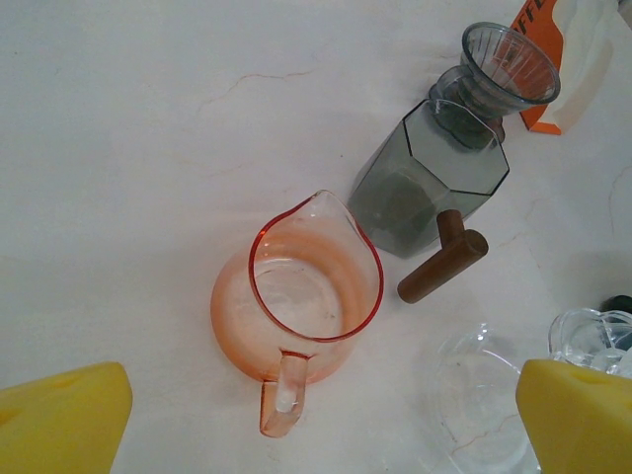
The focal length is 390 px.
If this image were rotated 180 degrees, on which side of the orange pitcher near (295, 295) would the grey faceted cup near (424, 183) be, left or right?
left

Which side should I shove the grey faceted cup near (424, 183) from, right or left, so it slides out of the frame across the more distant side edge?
right

